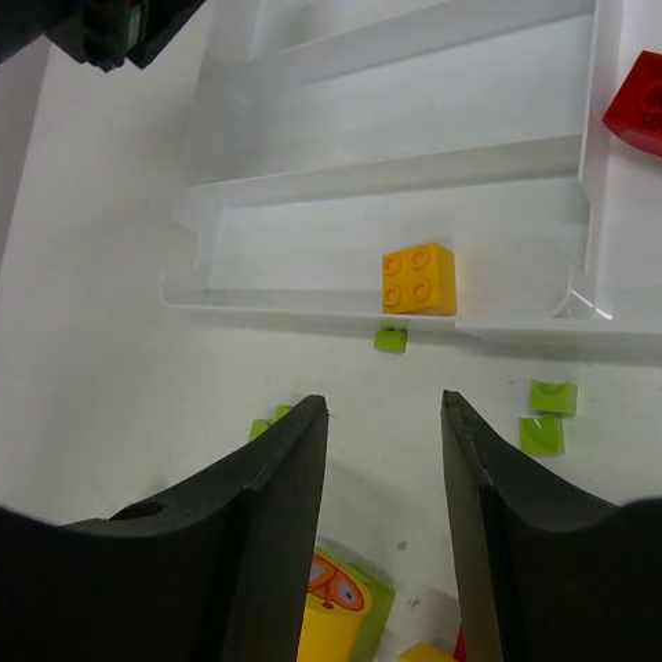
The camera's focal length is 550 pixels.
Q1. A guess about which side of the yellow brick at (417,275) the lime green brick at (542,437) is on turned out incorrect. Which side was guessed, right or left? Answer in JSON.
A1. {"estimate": "left"}

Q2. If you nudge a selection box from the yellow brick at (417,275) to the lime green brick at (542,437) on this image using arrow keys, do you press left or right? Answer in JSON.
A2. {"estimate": "right"}

